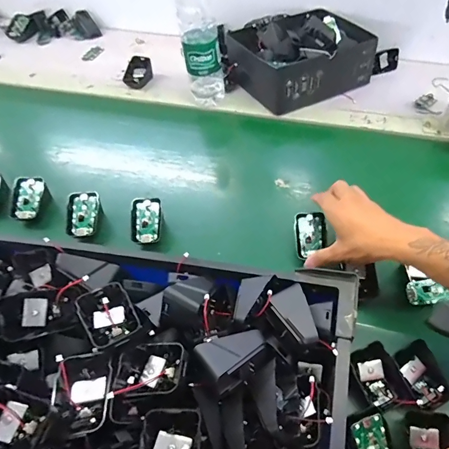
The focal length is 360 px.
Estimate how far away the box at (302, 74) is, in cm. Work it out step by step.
Opposite edges: (234, 80), (377, 41)
Real size ≈ 30.3 cm
Apparent size = √((377 - 234)² + (80 - 41)²) = 148 px
Depth = focal length · real size / apparent size = 360 · 30.3 / 148 = 73.7 cm
